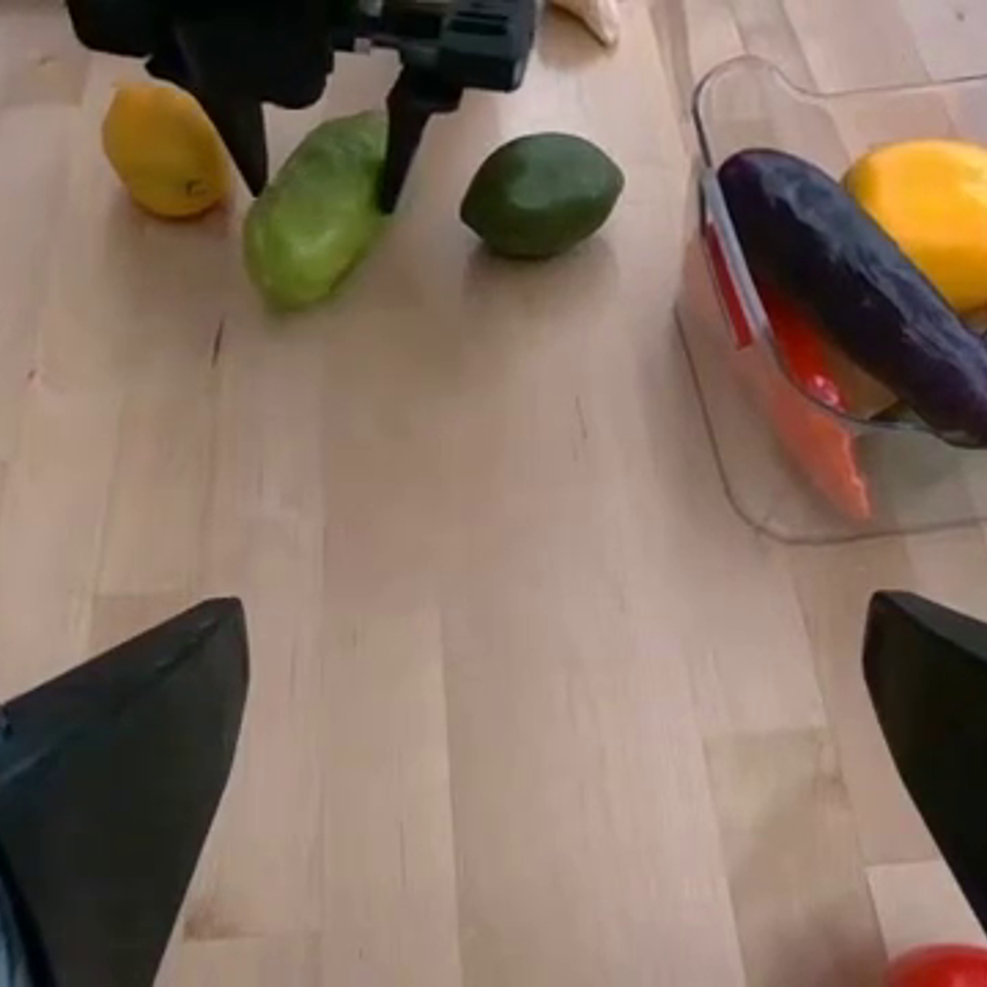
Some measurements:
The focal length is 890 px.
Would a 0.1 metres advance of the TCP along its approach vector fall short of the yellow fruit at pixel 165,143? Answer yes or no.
Yes
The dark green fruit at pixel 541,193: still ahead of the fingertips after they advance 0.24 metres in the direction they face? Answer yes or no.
Yes
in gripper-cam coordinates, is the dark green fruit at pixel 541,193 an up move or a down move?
up
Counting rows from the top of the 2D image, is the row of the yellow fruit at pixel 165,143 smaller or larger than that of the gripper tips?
Smaller
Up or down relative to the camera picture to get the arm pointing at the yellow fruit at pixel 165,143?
up
